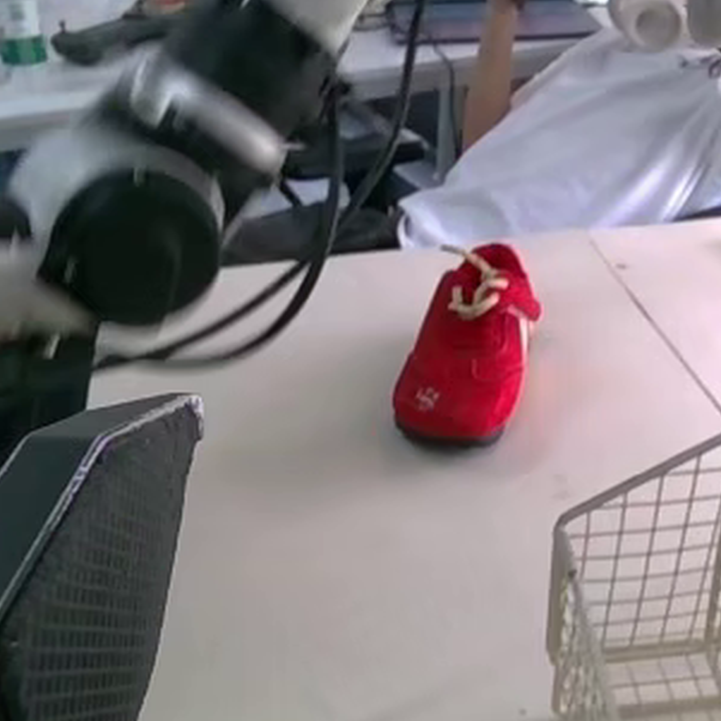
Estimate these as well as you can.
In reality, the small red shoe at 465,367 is 7 centimeters wide.
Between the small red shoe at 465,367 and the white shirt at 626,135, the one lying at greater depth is the white shirt.
